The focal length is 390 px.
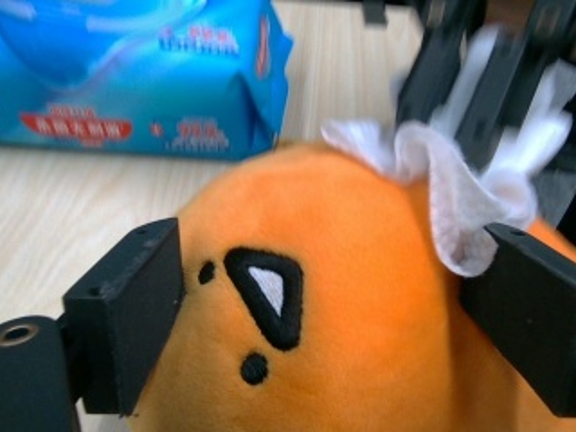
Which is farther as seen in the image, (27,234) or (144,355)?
(27,234)

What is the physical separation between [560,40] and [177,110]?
0.549 feet

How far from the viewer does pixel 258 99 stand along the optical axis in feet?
0.694

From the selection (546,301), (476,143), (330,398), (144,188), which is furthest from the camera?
(144,188)

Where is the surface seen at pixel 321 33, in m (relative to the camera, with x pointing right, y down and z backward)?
(0.029, -0.161, -0.344)

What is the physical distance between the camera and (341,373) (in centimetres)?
9.4

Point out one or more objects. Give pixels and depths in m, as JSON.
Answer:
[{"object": "orange plush toy", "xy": [339, 270], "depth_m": 0.104}, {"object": "white wipe", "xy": [456, 197], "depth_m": 0.109}]

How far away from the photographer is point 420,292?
10.3 centimetres

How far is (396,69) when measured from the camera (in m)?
0.315

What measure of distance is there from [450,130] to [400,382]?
0.243ft

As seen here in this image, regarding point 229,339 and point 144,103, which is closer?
point 229,339

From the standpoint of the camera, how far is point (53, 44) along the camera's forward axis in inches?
7.55

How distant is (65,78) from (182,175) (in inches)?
3.00

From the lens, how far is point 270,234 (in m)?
0.110

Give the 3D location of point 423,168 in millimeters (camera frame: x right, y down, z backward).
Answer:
(40, -14, -114)

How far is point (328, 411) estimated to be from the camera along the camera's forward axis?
93mm

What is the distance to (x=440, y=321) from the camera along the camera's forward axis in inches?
3.56

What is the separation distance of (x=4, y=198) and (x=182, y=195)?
9.7 centimetres
